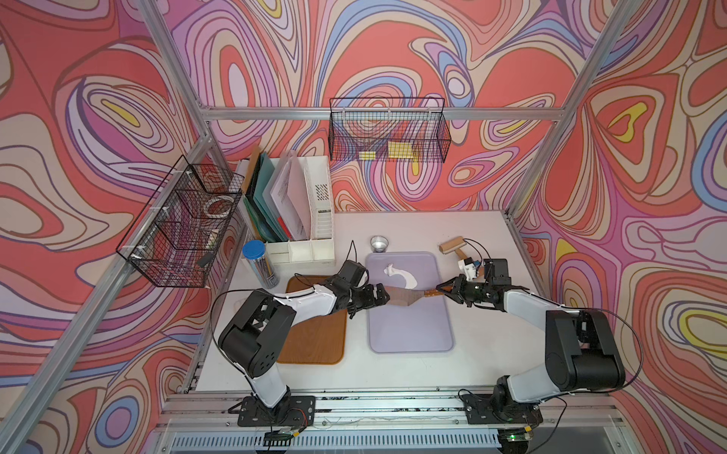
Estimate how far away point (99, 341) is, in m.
0.588
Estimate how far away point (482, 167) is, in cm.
109.9
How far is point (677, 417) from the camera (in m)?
0.603
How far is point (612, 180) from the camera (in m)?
0.746
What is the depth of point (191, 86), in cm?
84.0
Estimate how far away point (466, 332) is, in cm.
88.6
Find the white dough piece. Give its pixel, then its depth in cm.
(409, 282), 99.2 cm
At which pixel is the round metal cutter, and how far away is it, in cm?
(378, 243), 111.2 cm
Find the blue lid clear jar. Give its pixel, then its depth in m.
(262, 266), 0.893 m
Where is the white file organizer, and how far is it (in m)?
(318, 250), 1.054 m
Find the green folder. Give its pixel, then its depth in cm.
(272, 232), 97.4 cm
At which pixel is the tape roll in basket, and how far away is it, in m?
(207, 206), 0.878 m
